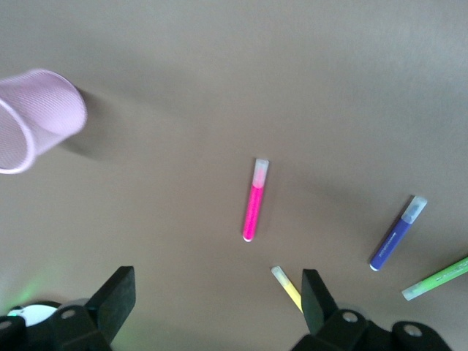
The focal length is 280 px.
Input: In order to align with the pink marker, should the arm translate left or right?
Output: right
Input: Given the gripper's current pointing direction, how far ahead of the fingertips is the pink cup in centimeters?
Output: 12.1
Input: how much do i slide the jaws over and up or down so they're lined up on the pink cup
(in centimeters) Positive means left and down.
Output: [18.8, -11.2]
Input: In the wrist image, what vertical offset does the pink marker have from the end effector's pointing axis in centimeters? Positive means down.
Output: -0.9
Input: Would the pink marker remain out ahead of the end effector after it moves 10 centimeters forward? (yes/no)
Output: Yes
